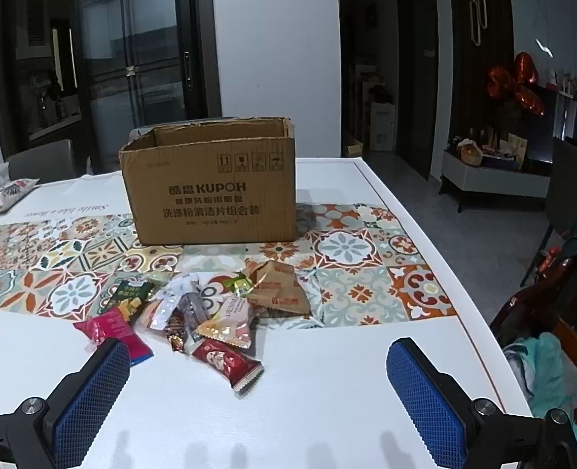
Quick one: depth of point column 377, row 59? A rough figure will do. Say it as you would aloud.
Eleven feet
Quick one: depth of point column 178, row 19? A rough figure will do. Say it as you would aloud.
Four feet
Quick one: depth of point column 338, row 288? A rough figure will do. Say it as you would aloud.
One foot
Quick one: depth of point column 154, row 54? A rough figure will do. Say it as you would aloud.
Four feet
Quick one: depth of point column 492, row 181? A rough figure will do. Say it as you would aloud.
Seven feet
